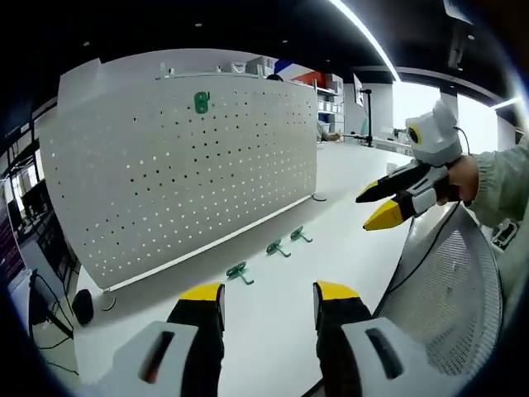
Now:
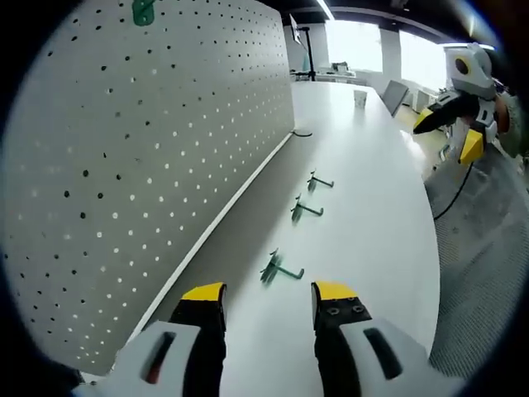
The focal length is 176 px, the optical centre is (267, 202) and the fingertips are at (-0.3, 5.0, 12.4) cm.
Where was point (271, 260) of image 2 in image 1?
[238, 268]
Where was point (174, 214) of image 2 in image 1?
[188, 227]
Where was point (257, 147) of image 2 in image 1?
[270, 201]
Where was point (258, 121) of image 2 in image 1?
[275, 183]
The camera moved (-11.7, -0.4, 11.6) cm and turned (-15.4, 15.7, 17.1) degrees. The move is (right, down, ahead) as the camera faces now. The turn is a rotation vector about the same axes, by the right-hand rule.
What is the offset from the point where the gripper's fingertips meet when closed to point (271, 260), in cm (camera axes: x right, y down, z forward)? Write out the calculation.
In image 1: (238, 268)
Lens distortion: small
With the camera's turn undone = (238, 268) rotated by (15.4, -15.7, -17.1) degrees = (204, 234)
Shift in x = 204 − 271 = -67 px
Pixels from centre = 204 − 267 = -63 px
Depth = (focal length × move right − pixels from centre × move ahead) ÷ shift = (176 × (-11.7) − (-63) × 11.6) ÷ (-67) = (-2059.2 − (-730.8)) ÷ (-67) = -1328.4 ÷ (-67) = 19.8 cm
Right of the camera ≈ 0.5 cm
Down from the camera ≈ 6.8 cm
From the fingertips = (right, down, depth) − fingertips = (0.5, 6.8, 19.8) − (-0.3, 5.0, 12.4) = (0.8, 1.8, 7.4) cm
Between the fingers? no
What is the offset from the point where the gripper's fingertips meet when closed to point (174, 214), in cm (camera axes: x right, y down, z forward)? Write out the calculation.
In image 1: (188, 227)
Lens distortion: too large to triangulate
Depth by eye ≈ 18.8 cm
Right of the camera ≈ -11.0 cm
Down from the camera ≈ 1.5 cm
From the fingertips = (right, down, depth) − fingertips = (-11.0, 1.5, 18.8) − (-0.3, 5.0, 12.4) = (-10.7, -3.5, 6.4) cm
Between the fingers? no
